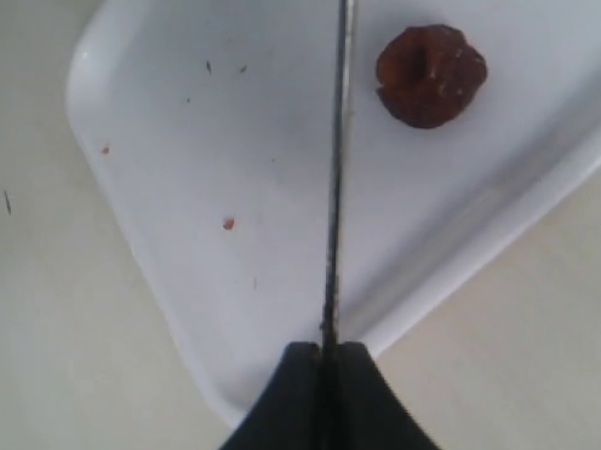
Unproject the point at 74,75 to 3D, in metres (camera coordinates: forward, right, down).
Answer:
(0.270, -0.100, -0.066)

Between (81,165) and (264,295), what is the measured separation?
0.126 meters

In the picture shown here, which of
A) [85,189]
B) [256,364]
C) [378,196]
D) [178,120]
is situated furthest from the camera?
[85,189]

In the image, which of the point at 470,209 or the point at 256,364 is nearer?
the point at 470,209

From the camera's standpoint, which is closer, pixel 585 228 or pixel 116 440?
pixel 585 228

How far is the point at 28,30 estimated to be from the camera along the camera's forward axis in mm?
318

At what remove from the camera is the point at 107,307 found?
25.6cm

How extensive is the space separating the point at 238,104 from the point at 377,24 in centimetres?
6.0

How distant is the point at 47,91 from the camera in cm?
30.1

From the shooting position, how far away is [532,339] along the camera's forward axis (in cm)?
14.9

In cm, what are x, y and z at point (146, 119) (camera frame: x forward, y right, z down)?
(25.0, -6.4, -4.4)

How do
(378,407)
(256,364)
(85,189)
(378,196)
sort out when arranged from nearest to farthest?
1. (378,407)
2. (378,196)
3. (256,364)
4. (85,189)

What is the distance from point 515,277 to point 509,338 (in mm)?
16

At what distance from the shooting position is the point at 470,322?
159mm

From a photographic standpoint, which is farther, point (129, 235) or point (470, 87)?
point (129, 235)

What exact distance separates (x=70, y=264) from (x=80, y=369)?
0.154 feet

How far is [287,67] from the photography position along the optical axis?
0.674 feet

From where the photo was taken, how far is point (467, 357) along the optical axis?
15.9 cm

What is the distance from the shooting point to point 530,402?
148 mm

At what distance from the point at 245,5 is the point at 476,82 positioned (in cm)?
10.3

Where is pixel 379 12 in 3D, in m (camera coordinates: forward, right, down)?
(0.184, 0.025, -0.066)

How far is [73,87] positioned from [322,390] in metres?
0.218

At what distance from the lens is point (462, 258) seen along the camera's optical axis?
15.4cm
